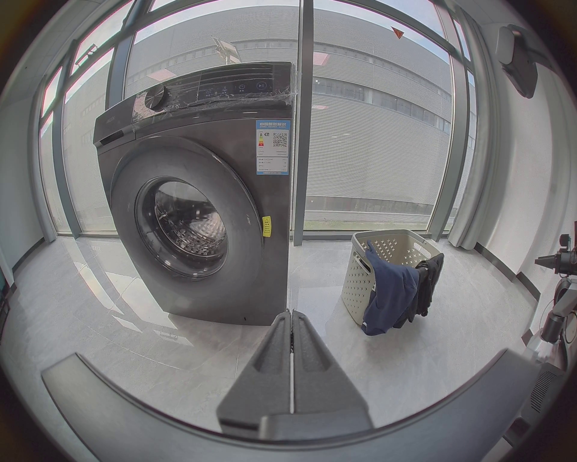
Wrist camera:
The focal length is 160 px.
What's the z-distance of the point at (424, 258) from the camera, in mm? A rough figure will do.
575
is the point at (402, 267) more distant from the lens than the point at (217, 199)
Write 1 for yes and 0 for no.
1
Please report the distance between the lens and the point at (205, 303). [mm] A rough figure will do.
508
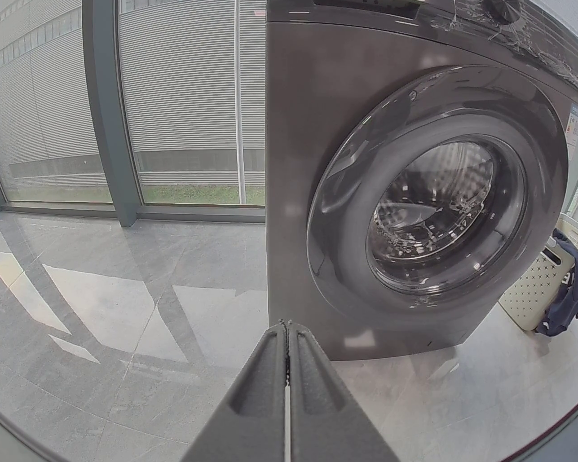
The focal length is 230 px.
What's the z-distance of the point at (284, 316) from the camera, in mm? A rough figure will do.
469
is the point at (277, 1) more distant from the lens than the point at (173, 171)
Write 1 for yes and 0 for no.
0
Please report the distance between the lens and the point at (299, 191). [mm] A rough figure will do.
309
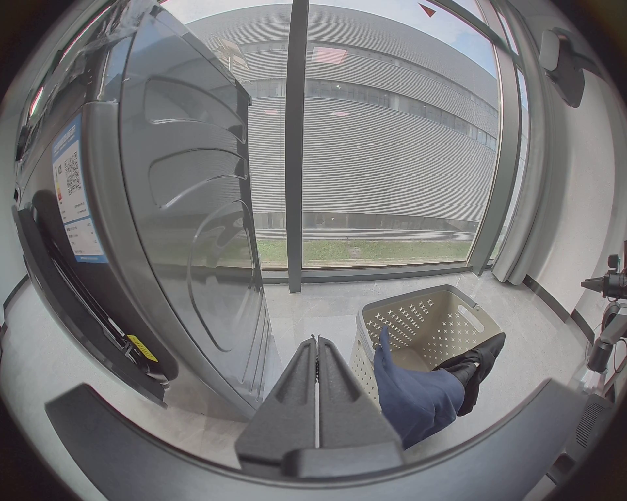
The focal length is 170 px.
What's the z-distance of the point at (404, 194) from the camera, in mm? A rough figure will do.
874
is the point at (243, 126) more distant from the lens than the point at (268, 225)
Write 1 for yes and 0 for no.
0
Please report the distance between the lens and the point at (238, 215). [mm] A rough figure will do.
338
